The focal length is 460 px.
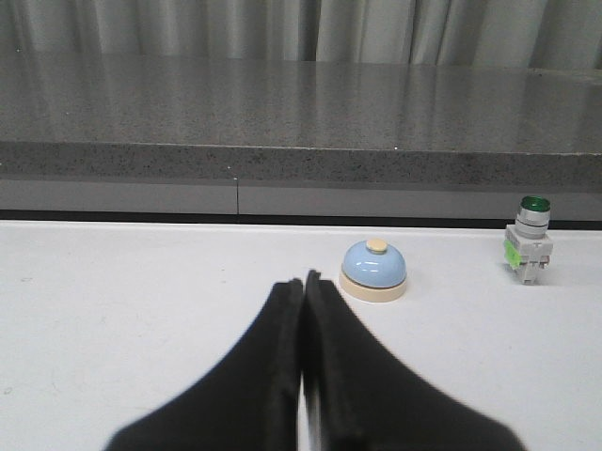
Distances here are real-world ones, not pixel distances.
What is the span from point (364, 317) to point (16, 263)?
0.34 m

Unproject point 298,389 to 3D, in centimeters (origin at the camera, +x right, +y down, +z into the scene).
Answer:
(-0.1, 3.6, 9.0)

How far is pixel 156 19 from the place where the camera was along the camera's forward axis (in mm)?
1069

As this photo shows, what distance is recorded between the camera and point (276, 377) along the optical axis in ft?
0.24

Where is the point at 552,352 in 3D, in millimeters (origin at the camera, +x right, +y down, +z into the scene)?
(196, 116, 363)

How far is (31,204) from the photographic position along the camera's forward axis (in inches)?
20.83

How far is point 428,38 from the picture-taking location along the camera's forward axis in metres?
1.07

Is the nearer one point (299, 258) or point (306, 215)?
point (299, 258)

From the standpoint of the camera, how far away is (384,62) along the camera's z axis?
109.3cm

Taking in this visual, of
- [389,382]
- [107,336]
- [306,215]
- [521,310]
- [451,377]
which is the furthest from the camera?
[306,215]

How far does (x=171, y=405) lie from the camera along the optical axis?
0.07 metres

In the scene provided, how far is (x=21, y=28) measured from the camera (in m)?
1.08

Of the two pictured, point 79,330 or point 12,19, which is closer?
point 79,330

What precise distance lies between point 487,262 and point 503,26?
856 mm

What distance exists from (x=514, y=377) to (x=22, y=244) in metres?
0.47

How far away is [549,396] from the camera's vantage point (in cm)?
32.4

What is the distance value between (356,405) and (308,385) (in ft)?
0.13

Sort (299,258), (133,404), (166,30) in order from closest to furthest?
(133,404) → (299,258) → (166,30)

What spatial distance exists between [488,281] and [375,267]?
0.12 metres

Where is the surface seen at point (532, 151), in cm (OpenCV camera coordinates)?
(25.1, -5.7, 50.4)

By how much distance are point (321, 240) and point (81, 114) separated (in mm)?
350

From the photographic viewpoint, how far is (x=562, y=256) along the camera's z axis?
1.617ft
